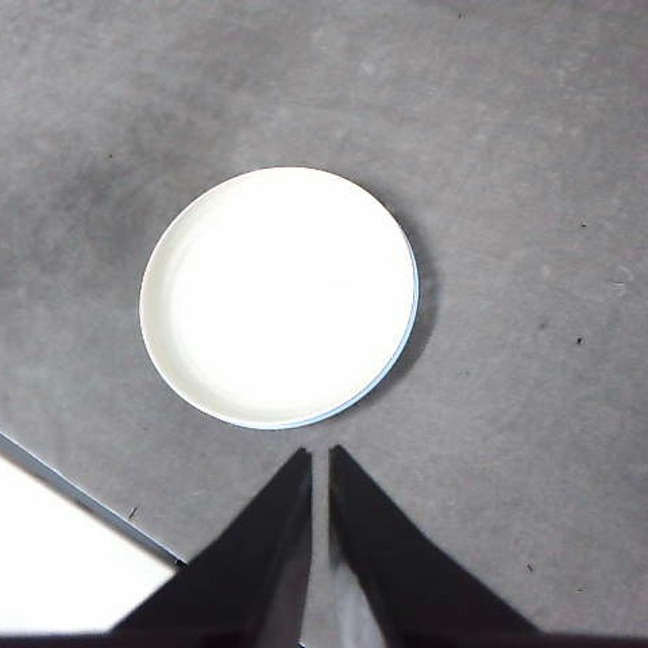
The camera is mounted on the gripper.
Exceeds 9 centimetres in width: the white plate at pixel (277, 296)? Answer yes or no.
yes
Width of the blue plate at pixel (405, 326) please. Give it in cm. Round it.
20 centimetres
